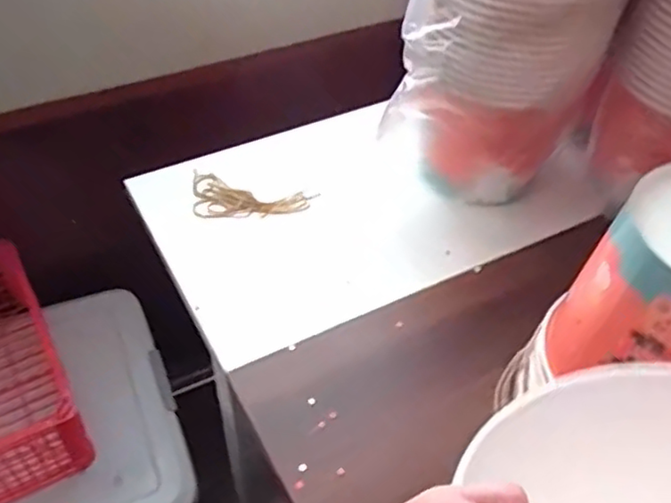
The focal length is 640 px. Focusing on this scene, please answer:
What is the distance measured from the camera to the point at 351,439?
49.0 cm

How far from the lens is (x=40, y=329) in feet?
3.37

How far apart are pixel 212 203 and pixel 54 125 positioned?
330mm

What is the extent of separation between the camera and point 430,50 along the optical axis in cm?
57.5

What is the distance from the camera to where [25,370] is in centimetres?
96.7

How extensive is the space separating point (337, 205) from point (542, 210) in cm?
22.7

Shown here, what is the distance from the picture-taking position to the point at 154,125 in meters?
0.95

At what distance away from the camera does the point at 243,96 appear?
1.01 m

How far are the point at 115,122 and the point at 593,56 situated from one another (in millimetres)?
621

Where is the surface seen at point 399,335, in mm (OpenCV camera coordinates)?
(55, 72, 560)

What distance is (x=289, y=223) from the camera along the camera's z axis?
2.147 ft

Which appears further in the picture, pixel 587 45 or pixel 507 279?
pixel 507 279

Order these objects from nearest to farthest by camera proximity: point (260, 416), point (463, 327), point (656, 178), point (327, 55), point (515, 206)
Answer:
point (656, 178) → point (260, 416) → point (463, 327) → point (515, 206) → point (327, 55)

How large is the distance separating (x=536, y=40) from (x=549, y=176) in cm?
20.0

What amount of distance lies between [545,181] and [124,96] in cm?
55.6

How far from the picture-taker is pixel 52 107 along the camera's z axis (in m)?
0.81

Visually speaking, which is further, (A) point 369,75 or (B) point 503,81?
(A) point 369,75

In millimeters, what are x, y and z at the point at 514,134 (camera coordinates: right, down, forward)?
(163, -106, 596)

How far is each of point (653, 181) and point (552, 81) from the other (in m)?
0.18

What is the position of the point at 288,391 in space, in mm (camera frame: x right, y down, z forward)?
(-39, 114, 524)

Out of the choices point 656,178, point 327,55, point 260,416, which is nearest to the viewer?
point 656,178

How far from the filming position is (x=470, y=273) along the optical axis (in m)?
0.62

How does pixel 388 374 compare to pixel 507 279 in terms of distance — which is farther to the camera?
pixel 507 279
